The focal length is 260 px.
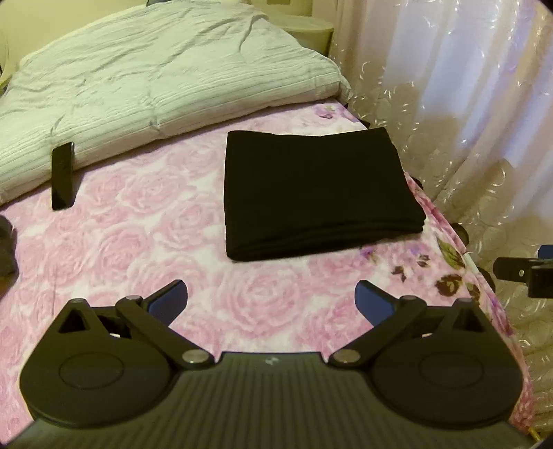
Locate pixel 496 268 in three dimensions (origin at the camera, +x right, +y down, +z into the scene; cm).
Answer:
(90.6, 16.9, 78.3)

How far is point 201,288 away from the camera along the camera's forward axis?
1.222 ft

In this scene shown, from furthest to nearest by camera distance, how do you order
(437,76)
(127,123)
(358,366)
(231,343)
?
1. (437,76)
2. (127,123)
3. (231,343)
4. (358,366)

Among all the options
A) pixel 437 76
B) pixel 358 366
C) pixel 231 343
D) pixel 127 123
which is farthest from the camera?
pixel 437 76

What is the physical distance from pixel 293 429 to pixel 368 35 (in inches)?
56.58

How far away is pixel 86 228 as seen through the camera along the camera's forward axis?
420mm

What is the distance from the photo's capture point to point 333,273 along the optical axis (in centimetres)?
38.2

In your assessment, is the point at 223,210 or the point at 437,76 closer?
the point at 223,210

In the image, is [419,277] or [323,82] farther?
[323,82]

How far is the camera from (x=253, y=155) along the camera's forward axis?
468 mm

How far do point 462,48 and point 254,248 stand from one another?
101.8 cm

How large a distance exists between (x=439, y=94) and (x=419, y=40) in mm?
260

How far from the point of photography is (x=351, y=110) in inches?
51.89

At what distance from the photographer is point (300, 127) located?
571 mm

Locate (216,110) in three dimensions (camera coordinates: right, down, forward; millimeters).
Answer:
(-134, -261, 537)

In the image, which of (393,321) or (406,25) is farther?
(406,25)

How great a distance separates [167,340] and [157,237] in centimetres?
38.8

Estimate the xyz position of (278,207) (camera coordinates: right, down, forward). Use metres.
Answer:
(0.003, -0.031, 0.408)

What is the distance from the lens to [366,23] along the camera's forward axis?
3.106 ft

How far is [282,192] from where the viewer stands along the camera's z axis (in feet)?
1.39

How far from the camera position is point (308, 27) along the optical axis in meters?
1.10

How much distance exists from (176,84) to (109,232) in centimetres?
37.7

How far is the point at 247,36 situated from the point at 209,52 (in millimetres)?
171
